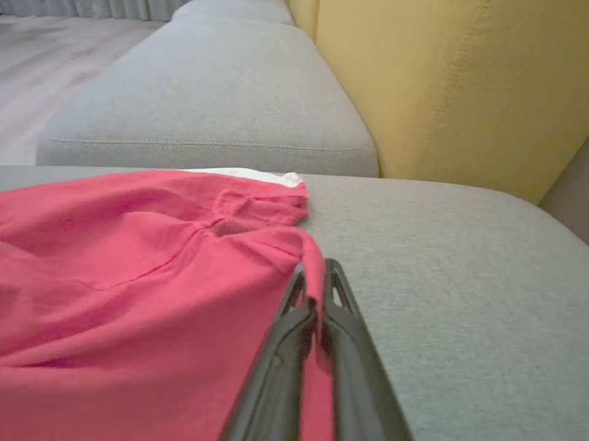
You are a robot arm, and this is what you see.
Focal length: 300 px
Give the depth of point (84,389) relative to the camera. 128 mm
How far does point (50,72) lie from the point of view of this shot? 1689 mm
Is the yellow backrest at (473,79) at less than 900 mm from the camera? yes
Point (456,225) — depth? 296 mm
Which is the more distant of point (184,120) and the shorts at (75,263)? point (184,120)
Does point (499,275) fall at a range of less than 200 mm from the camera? no
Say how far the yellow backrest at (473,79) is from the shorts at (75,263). 473 mm
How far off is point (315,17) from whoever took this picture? 1327 mm
